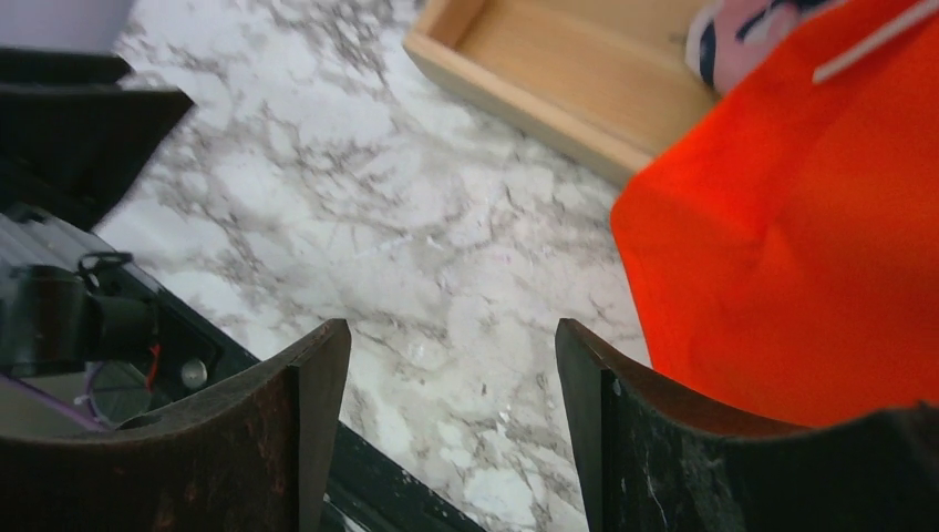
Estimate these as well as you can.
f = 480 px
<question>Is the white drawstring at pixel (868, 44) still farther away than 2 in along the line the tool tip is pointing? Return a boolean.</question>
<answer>True</answer>
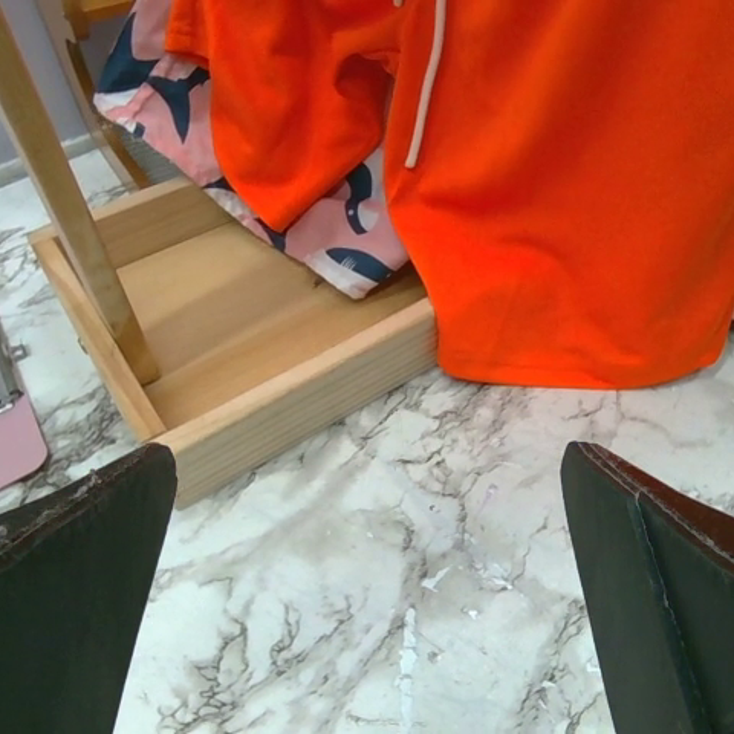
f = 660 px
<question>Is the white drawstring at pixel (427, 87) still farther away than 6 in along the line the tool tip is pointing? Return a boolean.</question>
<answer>True</answer>
